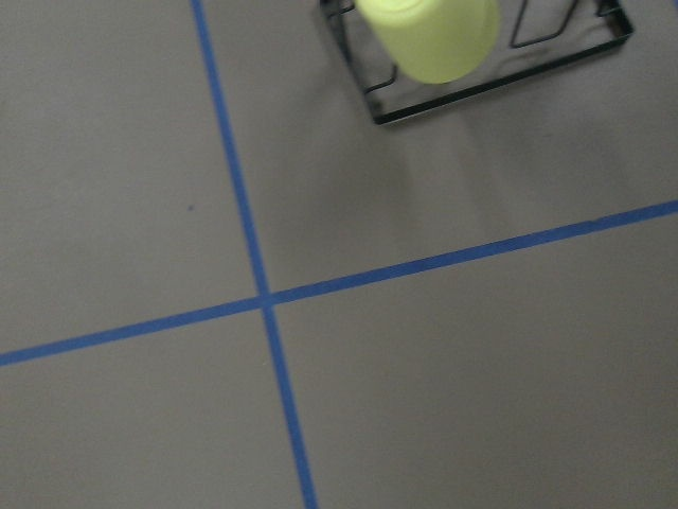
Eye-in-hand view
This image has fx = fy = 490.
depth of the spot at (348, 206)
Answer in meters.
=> 0.411 meters.
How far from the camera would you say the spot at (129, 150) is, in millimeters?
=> 438 millimeters.
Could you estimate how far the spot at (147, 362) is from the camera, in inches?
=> 16.0 inches.
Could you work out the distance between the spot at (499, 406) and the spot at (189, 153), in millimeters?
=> 332 millimeters.
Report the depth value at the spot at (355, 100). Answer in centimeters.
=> 42.5 centimeters.
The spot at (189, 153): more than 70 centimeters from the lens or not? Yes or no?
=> No.
